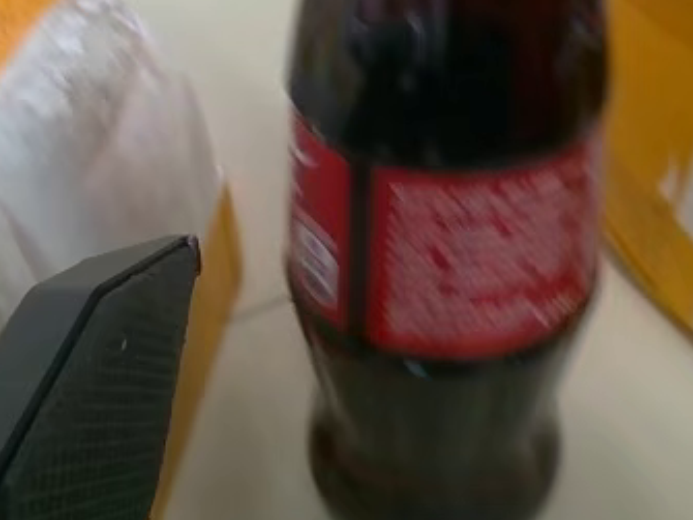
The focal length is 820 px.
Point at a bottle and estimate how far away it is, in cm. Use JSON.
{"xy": [433, 127], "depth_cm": 11.2}
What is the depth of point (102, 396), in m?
0.07
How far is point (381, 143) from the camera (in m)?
0.11
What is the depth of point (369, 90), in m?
0.11
